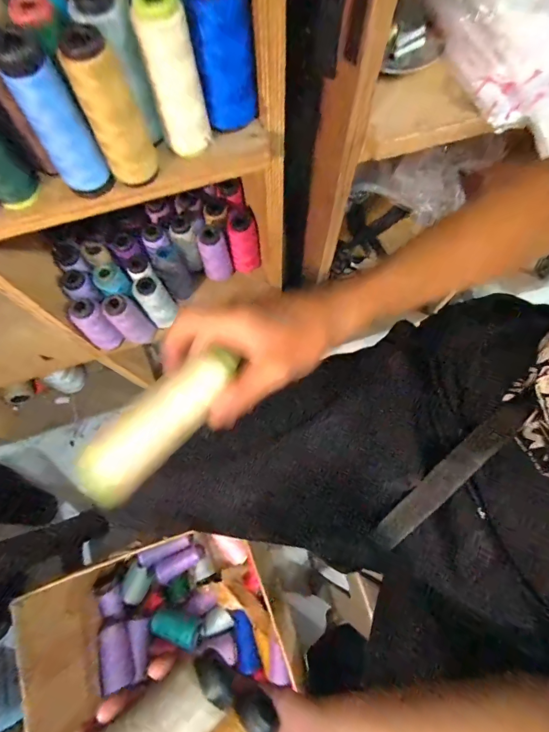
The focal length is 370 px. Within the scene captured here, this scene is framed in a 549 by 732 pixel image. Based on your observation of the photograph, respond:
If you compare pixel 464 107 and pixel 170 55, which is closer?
pixel 170 55

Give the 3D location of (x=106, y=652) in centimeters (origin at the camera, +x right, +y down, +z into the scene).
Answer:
(-32.1, 54.9, 69.8)

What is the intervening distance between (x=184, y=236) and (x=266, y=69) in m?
0.30

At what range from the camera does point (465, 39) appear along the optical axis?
42.1 cm

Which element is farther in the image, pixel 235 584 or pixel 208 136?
pixel 235 584

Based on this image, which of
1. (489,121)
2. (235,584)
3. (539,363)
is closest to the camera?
(539,363)

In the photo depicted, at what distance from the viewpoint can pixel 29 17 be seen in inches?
10.56

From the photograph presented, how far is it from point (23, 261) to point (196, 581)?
69.3cm

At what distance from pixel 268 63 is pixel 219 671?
18.63 inches

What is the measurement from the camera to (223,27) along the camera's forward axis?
0.992 ft

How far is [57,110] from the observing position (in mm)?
285

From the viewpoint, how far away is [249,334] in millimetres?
262

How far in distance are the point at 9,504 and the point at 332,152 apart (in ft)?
3.88

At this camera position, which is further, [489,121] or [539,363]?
[489,121]

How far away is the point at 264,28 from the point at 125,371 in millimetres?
589

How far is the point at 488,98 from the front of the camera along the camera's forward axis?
1.330 ft

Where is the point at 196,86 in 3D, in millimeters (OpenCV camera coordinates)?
(-68, -243, 328)

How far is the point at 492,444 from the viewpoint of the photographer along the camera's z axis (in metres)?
0.29

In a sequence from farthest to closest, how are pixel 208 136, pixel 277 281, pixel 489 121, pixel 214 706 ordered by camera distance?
pixel 277 281 > pixel 489 121 > pixel 208 136 > pixel 214 706

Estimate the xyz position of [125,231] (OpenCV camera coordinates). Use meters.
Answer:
(-0.237, -0.214, 0.594)

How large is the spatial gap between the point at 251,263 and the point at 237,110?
29.9cm

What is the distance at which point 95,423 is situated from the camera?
96.8 cm

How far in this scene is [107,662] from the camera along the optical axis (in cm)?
68.8
